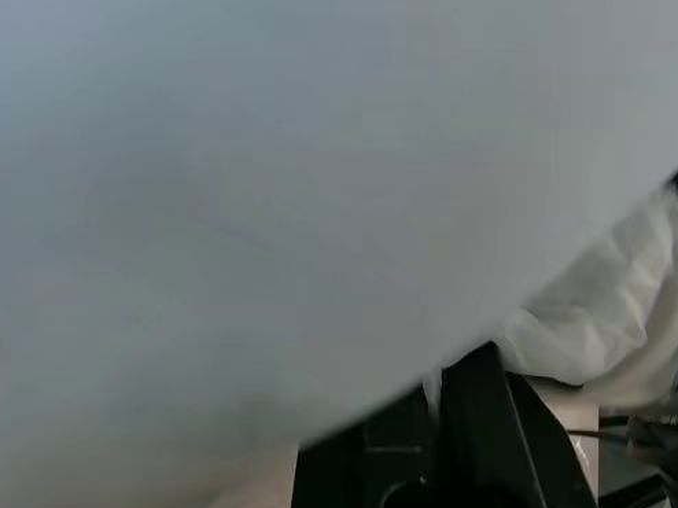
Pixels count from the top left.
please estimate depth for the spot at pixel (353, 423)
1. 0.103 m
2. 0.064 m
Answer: 2
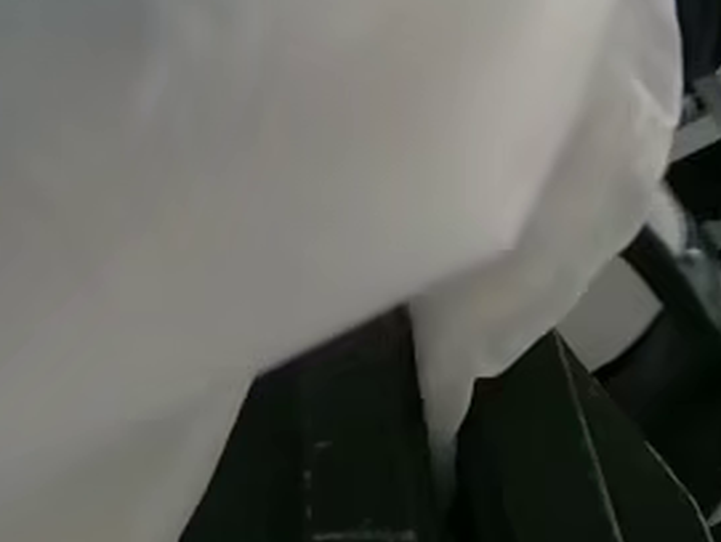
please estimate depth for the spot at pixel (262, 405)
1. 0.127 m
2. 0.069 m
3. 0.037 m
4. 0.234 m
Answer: 2
